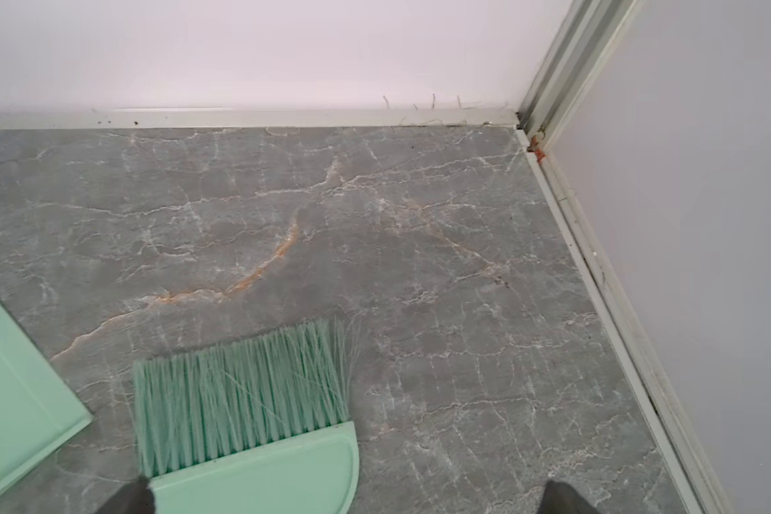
Sliding the pale green brush located at (241, 419) straight sideways out of the frame, which way is the longer trip, left or right? -> Right
Would it be wrong to say the gripper is to the right of the pale green brush located at (241, 419) in the wrist camera image? -> No
